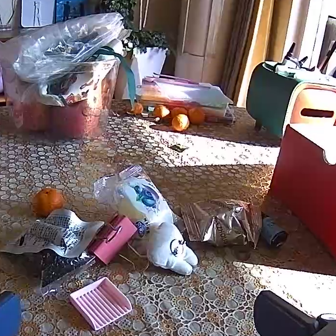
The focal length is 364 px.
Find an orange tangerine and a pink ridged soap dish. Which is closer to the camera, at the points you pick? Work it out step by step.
Orange tangerine: pixel (47, 200), depth: about 41.8 cm
Pink ridged soap dish: pixel (99, 302), depth: about 32.8 cm
Comparison: 32.8 < 41.8
Closer: pink ridged soap dish
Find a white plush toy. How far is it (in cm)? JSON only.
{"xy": [166, 241], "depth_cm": 36.2}
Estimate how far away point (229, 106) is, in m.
0.782
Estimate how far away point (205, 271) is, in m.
0.379
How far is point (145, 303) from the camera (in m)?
0.336
